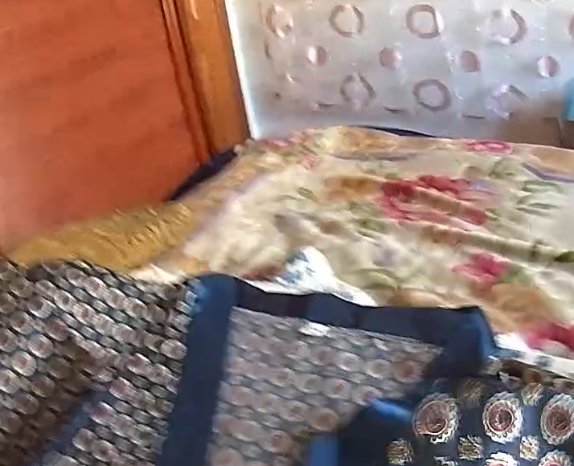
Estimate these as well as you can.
Question: 1000 mm: is the spot at (399, 105) farther than that from the camera?
Answer: Yes

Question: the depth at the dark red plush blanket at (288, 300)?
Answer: There isn't a dark red plush blanket in this view.

Question: Estimate how far from the lens the floral blanket at (493, 225) is.
Answer: Approx. 952 mm

Question: Taking depth into account, what's the distance between the spot at (182, 221) and the spot at (571, 203)?
Answer: Approx. 846 mm

Question: Give me the range from the camera to the wooden wardrobe at (11, 18).
Answer: Approx. 874 mm

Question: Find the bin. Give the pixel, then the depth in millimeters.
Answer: I can't find the bin in this picture.

